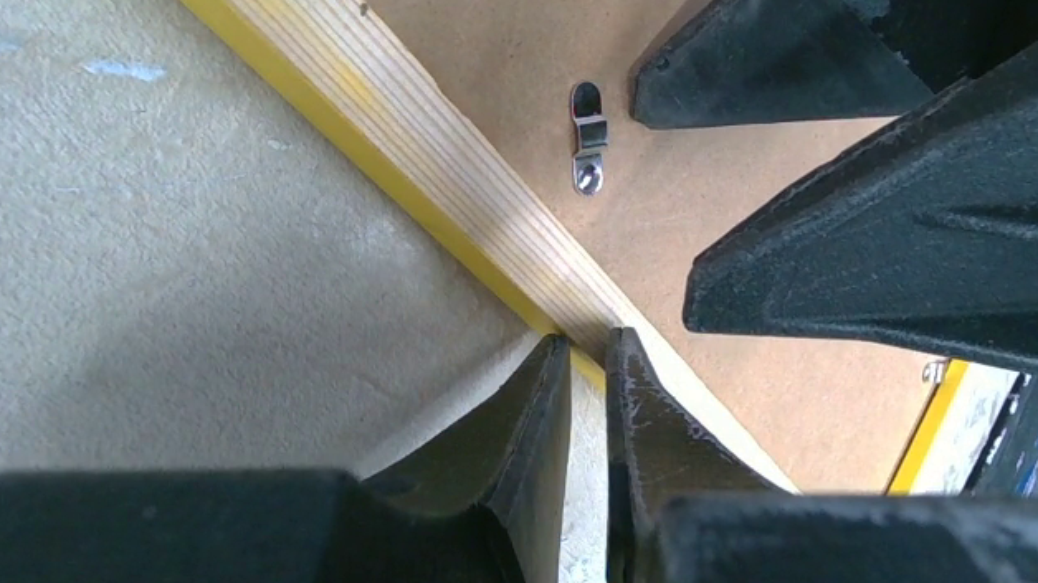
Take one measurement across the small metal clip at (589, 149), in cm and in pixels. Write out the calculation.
True size ≈ 2.4 cm
Edges: (588, 83), (591, 195)
Size in the image = sqrt((591 - 588)^2 + (195 - 83)^2) = 112 px
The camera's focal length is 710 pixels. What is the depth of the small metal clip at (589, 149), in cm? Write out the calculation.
Distance = focal length * true size / size in the image = 710 * 2.4 / 112 = 15.2 cm
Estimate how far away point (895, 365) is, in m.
0.266
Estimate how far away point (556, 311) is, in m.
0.141
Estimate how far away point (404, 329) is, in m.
0.138
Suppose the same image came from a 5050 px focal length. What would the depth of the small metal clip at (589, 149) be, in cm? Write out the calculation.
Distance = focal length * true size / size in the image = 5050 * 2.4 / 112 = 108.2 cm
